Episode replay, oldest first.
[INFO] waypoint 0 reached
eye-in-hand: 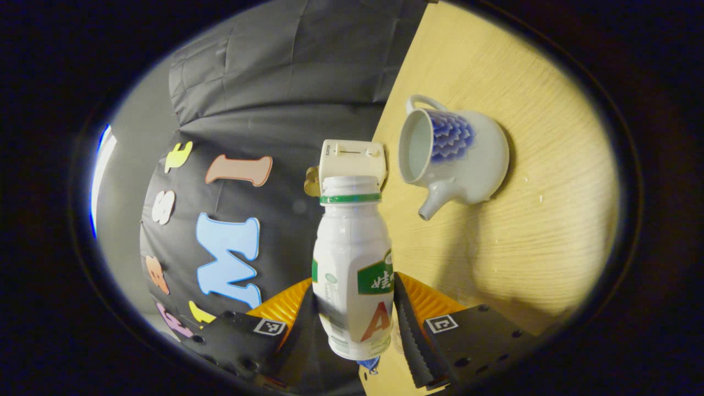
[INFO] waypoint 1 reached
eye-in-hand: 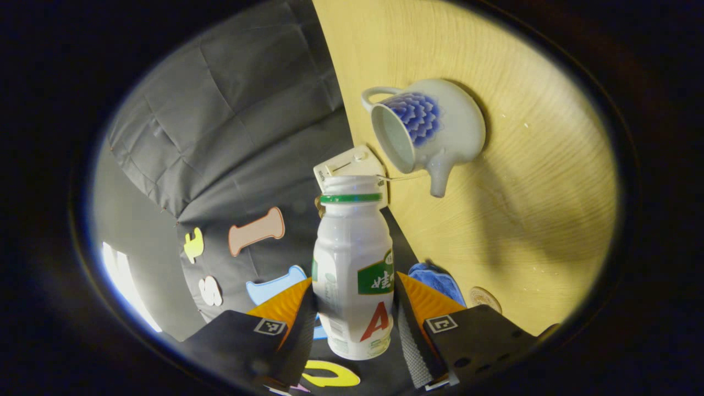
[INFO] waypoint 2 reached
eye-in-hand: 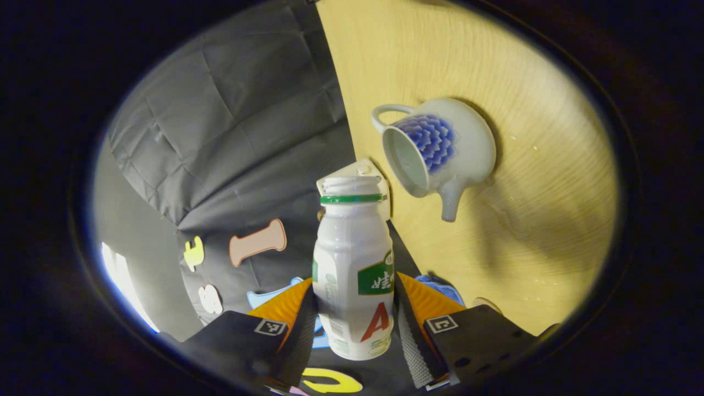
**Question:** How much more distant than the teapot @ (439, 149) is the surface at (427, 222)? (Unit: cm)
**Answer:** The surface at (427, 222) sits 26.1cm further back.

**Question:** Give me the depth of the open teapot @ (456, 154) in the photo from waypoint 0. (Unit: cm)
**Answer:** Close to 9.4cm.

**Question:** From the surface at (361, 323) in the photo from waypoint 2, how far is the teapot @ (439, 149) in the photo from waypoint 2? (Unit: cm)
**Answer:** They're about 13.7cm apart.

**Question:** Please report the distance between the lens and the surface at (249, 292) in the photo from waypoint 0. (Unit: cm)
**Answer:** About 43.3cm.

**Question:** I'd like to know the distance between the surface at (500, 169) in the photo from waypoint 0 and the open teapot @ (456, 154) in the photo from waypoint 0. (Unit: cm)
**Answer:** approx 4.0cm

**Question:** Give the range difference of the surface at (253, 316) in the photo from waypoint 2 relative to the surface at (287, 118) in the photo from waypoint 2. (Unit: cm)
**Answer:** Estimated -53.4cm.

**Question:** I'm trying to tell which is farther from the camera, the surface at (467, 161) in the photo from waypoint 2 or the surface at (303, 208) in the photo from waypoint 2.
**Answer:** Probably the surface at (303, 208) in the photo from waypoint 2.

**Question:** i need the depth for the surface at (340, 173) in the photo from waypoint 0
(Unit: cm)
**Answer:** It's 39.3cm away.

